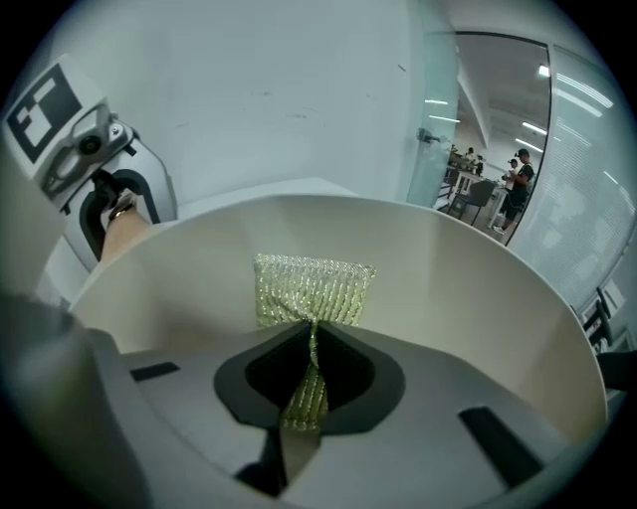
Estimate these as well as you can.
How far is the spot at pixel (321, 186) to the spot at pixel (335, 274) (m)? No need to be exact.
Answer:
0.39
what's the real distance the spot at pixel (233, 182) to the spot at pixel (327, 301)
Report lengths in m. No need to be exact.
Answer:
0.54
The spot at pixel (233, 182) — depth (m)? No need to be exact.
Answer:
0.46
I need to know: is the spot at pixel (321, 186) nearer the camera than the spot at pixel (421, 143) is? Yes or no?
Answer:
yes
Next: the spot at pixel (387, 118) or the spot at pixel (327, 301), which is closer to the camera?
Answer:
spot at pixel (327, 301)
Could you check if the spot at pixel (335, 274) is closer to the camera than 0.21 metres? Yes or no?
Answer:
yes
